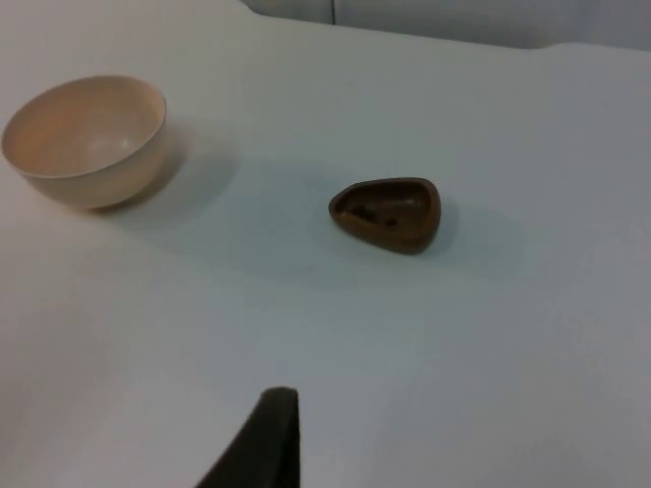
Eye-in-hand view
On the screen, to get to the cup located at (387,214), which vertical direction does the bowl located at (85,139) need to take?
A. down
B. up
A.
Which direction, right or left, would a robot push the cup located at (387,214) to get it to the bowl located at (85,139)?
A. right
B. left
B.
